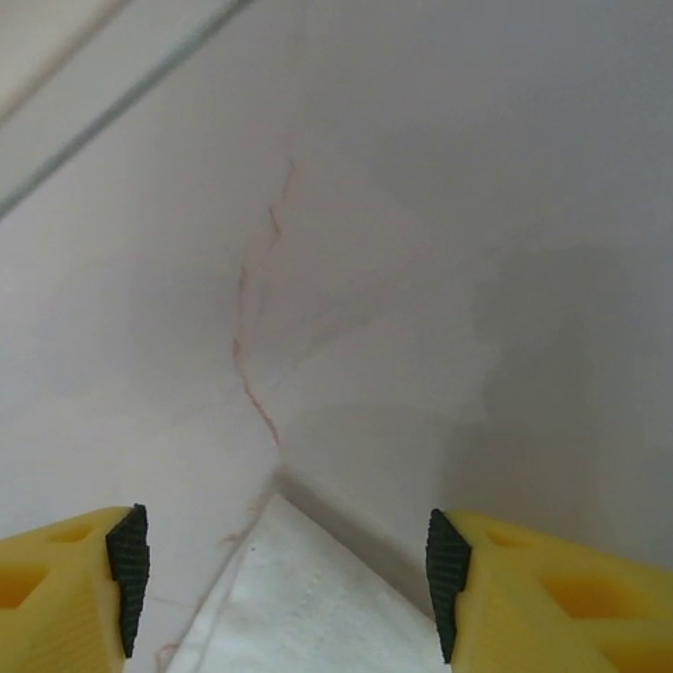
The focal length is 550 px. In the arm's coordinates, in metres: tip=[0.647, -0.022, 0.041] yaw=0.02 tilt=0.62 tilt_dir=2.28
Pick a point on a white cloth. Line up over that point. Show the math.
White cloth: pixel (293, 603)
Spot straight below the gripper: (324, 505)
Gap right in the image ≈ -0.006 m
Gap up in the image ≈ -0.021 m
Image right, in the arm's axes = (cos(yaw), sin(yaw)) = (cos(0.02), sin(0.02)) = (1.000, 0.020)
Image up, in the arm's axes = (-sin(yaw), cos(yaw)) = (-0.020, 1.000)
Move = gap right × image right + gap up × image up = -0.006 × (1.000, 0.020) + (-0.021) × (-0.020, 1.000) = (-0.006, -0.021) m
Target = tip + move = (0.647, -0.022) + (-0.006, -0.021) = (0.641, -0.043) m
Distance to move = √((-0.006)² + (-0.021)²) = 0.022 m
Already lined up (within 0.02 m)? 0.022 ≥ 0.02, so no
